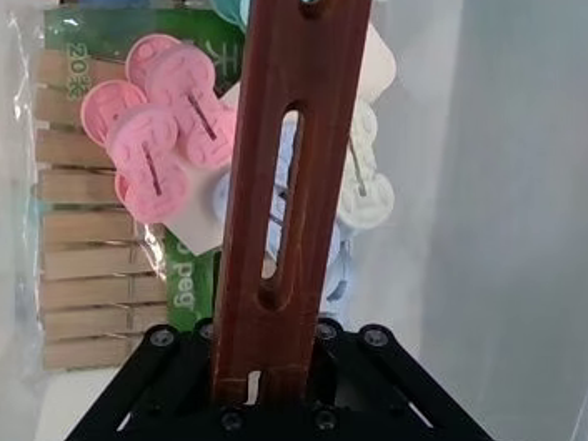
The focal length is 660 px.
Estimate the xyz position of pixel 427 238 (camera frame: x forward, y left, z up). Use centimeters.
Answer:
(35.7, -6.9, -0.9)

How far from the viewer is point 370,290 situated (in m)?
0.365

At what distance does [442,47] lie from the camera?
31.2 centimetres

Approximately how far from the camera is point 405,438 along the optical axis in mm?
123

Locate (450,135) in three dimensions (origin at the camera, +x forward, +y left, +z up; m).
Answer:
(0.331, -0.076, 0.042)

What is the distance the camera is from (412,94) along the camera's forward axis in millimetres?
321

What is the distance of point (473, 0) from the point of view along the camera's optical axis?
30.2 centimetres

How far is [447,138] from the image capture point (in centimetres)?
33.2

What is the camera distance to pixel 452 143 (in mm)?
333

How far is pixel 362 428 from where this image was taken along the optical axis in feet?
0.408

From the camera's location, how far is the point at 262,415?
12.5cm

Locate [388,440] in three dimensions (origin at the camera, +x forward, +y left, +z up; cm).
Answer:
(12.3, -1.7, -4.0)
